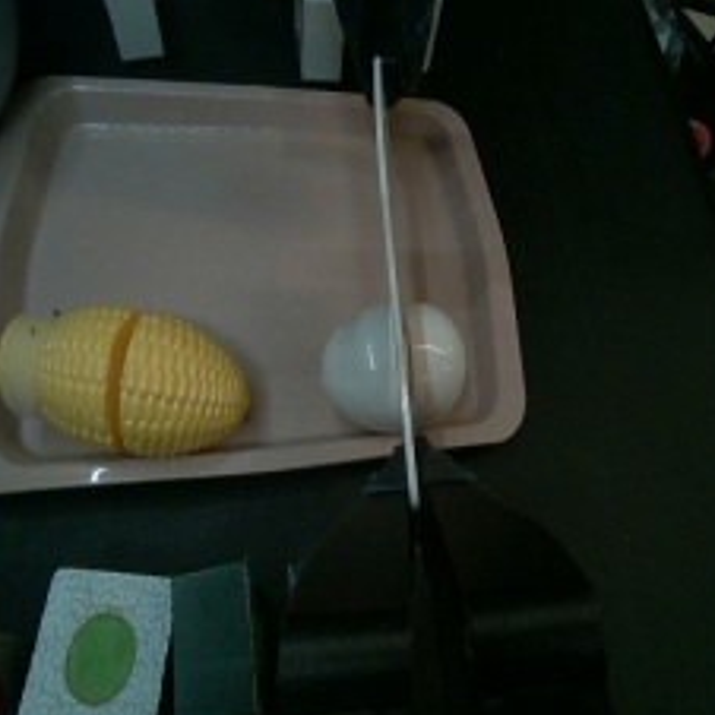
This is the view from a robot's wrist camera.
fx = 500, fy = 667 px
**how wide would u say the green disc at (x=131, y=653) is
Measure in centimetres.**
1.5 cm

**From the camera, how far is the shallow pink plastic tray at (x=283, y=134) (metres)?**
0.223 m

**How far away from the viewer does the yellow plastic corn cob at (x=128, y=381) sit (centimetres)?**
13.9 cm

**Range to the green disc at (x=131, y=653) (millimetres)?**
122 mm

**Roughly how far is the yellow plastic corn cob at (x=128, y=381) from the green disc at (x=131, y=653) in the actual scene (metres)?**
0.055 m

